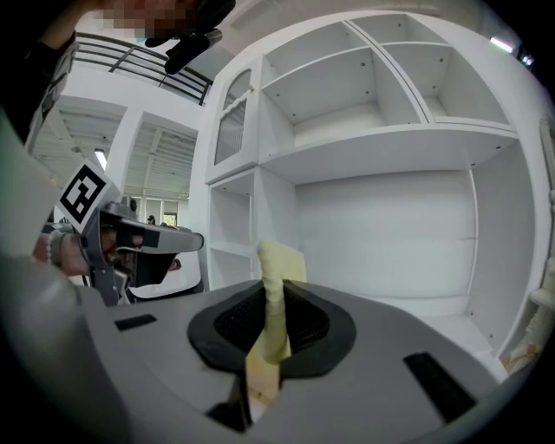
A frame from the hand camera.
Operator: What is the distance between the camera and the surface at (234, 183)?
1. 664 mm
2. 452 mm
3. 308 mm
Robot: 2
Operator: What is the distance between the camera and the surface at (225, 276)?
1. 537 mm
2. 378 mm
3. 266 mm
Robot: 1
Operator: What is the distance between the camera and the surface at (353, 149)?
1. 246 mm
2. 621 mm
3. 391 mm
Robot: 1
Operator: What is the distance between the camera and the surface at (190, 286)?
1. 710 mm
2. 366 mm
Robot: 1
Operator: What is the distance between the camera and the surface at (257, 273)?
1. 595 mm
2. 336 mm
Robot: 2
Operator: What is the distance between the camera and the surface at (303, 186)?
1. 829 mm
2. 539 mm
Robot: 2
